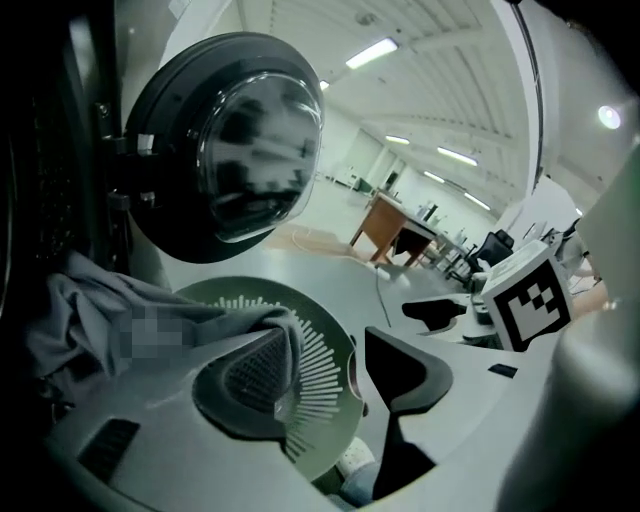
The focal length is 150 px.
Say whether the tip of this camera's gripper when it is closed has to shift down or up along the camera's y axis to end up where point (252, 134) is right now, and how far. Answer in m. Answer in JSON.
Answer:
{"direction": "up", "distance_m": 0.229}

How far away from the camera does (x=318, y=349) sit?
31.1 cm

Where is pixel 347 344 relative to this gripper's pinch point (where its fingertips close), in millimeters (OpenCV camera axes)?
(34, 113, 146)

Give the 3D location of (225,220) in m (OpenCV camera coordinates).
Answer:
(-0.154, -0.054, 0.208)

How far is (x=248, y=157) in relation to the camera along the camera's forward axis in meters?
0.193

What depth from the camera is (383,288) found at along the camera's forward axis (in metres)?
0.939

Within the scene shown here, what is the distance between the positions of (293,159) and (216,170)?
0.615ft

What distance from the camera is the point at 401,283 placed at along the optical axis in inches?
43.88

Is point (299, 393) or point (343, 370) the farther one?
point (299, 393)

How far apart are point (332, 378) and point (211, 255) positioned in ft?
1.187

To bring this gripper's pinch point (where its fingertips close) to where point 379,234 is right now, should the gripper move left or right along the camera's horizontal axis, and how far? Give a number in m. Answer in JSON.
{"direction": "right", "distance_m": 0.431}

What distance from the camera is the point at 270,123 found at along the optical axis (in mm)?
188

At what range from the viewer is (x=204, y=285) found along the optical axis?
217mm

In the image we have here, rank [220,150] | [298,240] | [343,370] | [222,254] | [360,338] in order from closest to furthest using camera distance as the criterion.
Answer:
[220,150]
[343,370]
[222,254]
[360,338]
[298,240]

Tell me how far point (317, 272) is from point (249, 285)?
565mm

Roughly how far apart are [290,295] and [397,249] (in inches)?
53.08

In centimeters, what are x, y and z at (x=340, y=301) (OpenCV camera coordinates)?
(7.6, 22.3, 70.5)

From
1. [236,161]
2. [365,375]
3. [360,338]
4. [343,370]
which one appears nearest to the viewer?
[236,161]

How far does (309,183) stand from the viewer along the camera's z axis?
16.07 inches

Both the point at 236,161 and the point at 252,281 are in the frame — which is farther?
the point at 252,281

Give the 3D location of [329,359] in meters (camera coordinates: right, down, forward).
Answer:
(0.010, 0.223, 0.286)

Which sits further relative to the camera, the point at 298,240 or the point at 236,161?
the point at 298,240

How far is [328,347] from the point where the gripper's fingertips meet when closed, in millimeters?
232

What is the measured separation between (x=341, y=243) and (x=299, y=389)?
1.286 m

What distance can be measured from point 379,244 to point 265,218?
40.26 inches

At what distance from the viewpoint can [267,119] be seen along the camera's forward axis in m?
0.178

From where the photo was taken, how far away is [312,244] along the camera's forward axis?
120.2cm
